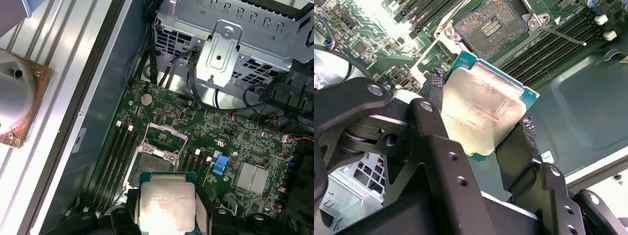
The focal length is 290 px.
- how far between the cpu at (484,115) and pixel (597,217)
Answer in cm. Answer in a sentence.
- Measured in 3D, the distance from the cpu at (484,115) to pixel (597,217) is 6.8 cm.
- i need the depth for the cpu at (484,115)
Answer in cm. Answer in a sentence.
- The estimated depth of the cpu at (484,115) from the camera is 14.6 cm.
- Farther one, pixel (412,153) or pixel (400,8)? Answer in a sentence.
- Of pixel (412,153) and pixel (400,8), the camera is farther from pixel (400,8).
- So is pixel (597,217) further from the camera than 20 cm, would you say? Write 1 for yes and 0 for no.
- 0
- Assess if pixel (480,55) is at a larger distance from the camera than pixel (491,132). Write 1 for yes and 0 for no.
- 1
- Of pixel (527,90) and pixel (624,206), which lies nearer to the camera? Answer in a sentence.
- Of pixel (527,90) and pixel (624,206), the shallower in depth is pixel (527,90).
- Compute the norm of the vector from pixel (480,55) to pixel (491,132). Answer in cm. Answer in a sentence.
- The straight-line distance between pixel (480,55) and pixel (491,132) is 17.7 cm.
